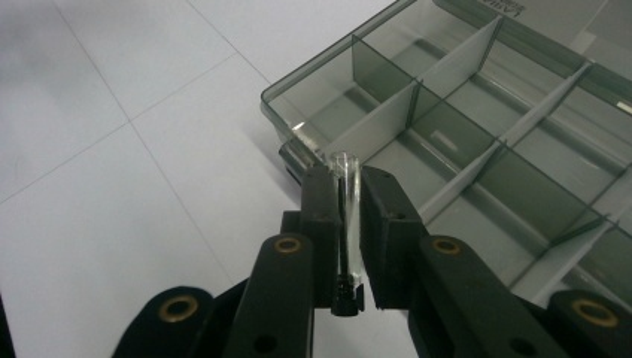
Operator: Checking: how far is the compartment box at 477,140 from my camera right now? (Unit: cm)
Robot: About 15.1 centimeters
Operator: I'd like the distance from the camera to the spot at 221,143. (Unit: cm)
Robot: About 20.8 centimeters
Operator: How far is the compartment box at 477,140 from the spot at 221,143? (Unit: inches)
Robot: About 5.8 inches
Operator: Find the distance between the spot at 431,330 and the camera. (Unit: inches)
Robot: About 2.5 inches
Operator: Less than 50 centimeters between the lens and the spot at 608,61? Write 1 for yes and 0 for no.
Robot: 1
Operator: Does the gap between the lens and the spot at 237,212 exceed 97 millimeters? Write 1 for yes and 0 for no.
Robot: 1
